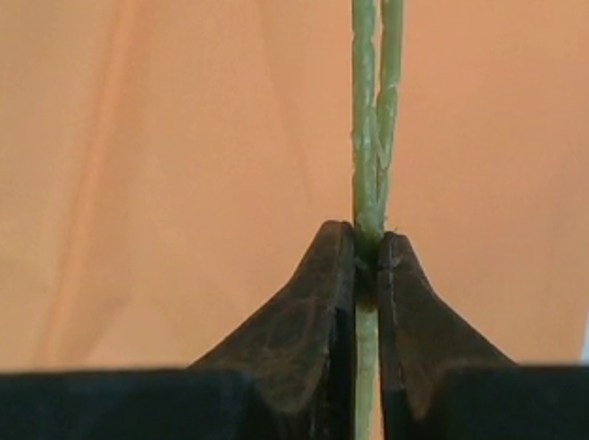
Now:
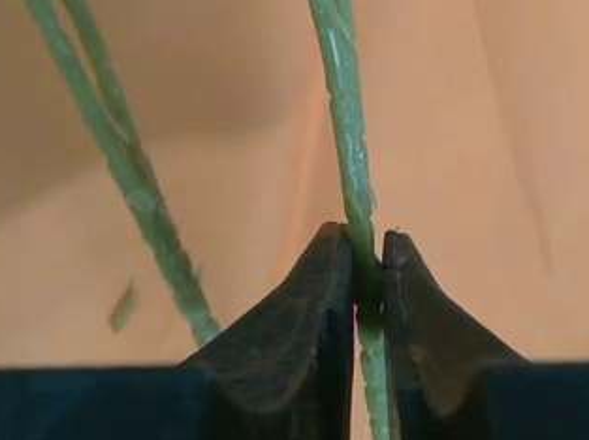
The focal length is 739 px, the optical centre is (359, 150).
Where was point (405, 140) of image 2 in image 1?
[192, 87]
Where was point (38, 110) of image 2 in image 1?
out of view
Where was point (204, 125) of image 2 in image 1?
[18, 55]
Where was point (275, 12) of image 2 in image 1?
out of view
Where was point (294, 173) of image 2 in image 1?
[96, 104]
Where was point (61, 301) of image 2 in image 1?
out of view
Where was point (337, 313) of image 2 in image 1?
on the gripper
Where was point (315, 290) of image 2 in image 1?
on the gripper
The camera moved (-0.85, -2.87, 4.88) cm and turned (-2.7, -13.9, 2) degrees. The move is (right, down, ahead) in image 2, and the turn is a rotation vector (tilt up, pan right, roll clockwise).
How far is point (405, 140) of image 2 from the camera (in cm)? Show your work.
Same point in image 1: (192, 87)
Lens distortion: small
With the camera's turn undone = (192, 87) rotated by (2.7, 13.9, -2) degrees = (371, 56)
Disparity in y = 56 − 140 = -84 px
Pixels from centre = 56 − 150 = -94 px
Depth = (focal length × move down − pixels from centre × move ahead) ÷ disparity = (739 × (-2.87) − (-94) × 4.88) ÷ (-84) = (-2120.93 − (-458.72)) ÷ (-84) = -1662.21 ÷ (-84) = 19.8 cm
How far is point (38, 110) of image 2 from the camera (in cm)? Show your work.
Same point in image 1: out of view, so can't triangulate
Estimated depth ≈ 15.8 cm
